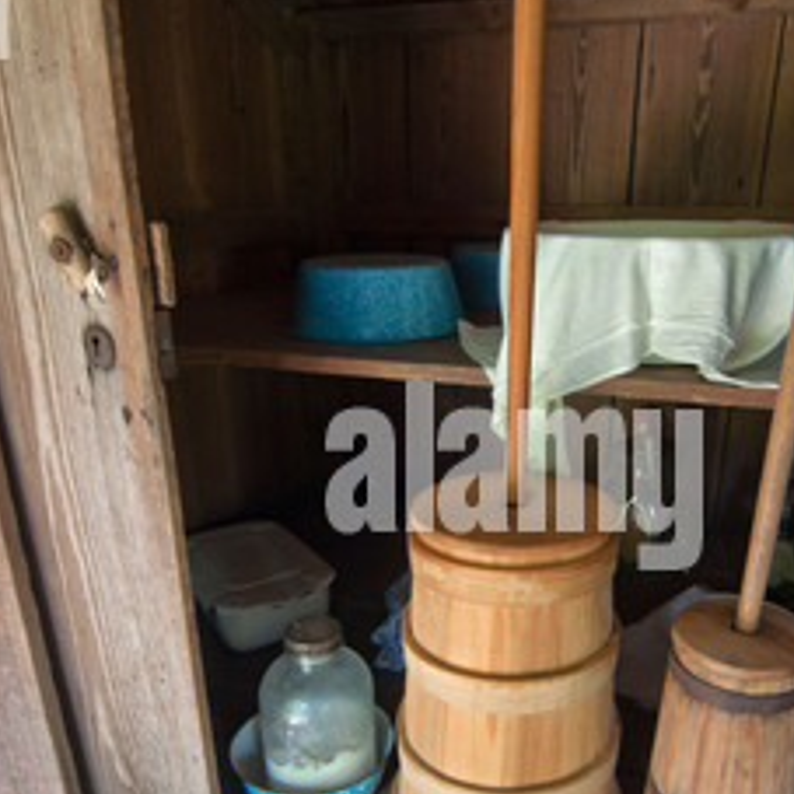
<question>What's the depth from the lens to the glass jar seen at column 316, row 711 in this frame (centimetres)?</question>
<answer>Somewhere near 129.0 cm.</answer>
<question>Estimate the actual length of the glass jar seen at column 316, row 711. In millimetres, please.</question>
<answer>244 mm or so.</answer>
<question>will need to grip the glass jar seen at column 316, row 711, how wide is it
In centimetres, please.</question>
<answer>Just about 15.9 cm.</answer>
